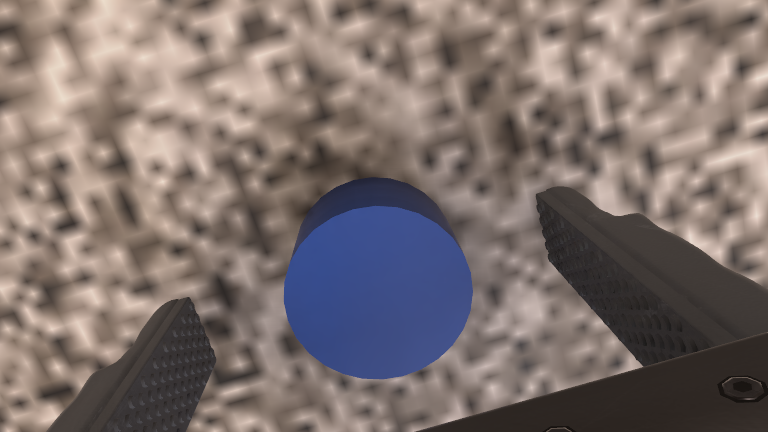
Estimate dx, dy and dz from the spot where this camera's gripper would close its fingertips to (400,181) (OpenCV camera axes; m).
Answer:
(0.010, -0.032, 0.014)

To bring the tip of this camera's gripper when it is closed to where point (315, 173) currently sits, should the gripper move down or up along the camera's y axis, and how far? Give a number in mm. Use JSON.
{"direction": "up", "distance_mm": 34}

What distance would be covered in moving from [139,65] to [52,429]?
0.111 metres

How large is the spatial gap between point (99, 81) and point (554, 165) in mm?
151

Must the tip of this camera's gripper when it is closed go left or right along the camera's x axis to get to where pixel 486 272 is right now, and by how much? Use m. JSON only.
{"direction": "right", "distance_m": 0.041}

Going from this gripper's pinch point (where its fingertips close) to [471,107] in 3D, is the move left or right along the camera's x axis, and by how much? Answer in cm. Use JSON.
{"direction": "right", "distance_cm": 3.3}

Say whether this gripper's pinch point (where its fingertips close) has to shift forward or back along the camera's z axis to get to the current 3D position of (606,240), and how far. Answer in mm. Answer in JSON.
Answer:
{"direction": "back", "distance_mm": 51}

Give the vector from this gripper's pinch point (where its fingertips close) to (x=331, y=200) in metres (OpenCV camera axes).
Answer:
(-0.013, -0.025, 0.000)

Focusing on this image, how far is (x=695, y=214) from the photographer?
0.208 metres

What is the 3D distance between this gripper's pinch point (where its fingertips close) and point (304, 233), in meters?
0.026

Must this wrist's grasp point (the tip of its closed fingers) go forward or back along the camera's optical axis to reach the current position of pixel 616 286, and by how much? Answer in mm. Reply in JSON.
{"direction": "back", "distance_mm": 59}

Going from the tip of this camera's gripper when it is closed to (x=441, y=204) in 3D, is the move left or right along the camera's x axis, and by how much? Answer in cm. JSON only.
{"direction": "right", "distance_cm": 2.4}

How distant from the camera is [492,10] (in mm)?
184

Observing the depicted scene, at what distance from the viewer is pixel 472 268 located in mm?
210

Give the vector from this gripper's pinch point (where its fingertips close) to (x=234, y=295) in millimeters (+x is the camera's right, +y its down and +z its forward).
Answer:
(-49, 9, 24)

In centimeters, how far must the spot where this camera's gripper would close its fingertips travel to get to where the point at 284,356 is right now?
5.6

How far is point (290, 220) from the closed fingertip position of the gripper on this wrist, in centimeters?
3.8

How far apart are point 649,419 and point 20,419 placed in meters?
0.234

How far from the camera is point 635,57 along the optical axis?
0.626ft

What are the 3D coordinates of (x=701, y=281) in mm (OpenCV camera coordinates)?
(57, 12, 105)
